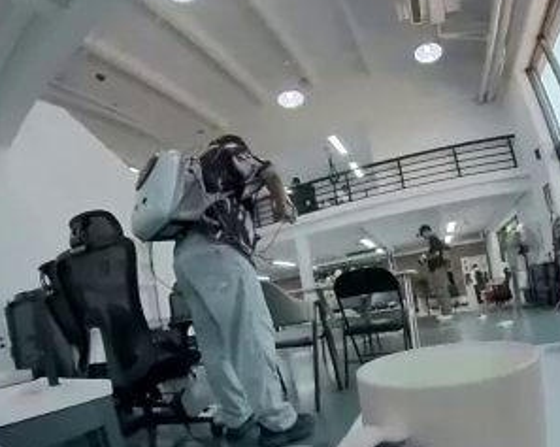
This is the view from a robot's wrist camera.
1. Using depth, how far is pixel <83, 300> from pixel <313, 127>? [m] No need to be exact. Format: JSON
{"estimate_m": 6.2}
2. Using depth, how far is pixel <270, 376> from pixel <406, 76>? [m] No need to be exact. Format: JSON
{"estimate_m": 6.6}
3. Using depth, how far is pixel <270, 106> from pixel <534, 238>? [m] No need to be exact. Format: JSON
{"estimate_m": 6.2}
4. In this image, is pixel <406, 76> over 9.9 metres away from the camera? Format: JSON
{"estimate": false}
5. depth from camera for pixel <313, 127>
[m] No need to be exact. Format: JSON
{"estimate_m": 6.6}
